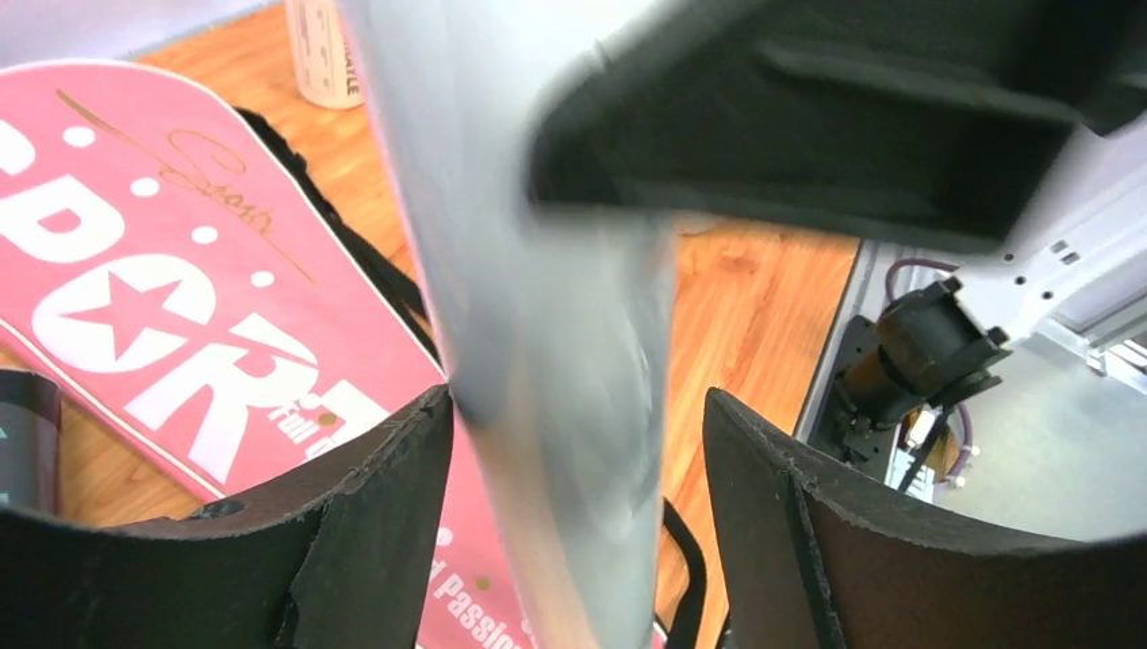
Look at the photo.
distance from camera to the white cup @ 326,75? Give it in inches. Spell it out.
twenty-two inches
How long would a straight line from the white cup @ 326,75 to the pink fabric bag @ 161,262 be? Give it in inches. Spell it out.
nine inches
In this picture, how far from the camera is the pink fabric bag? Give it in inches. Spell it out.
seventeen inches
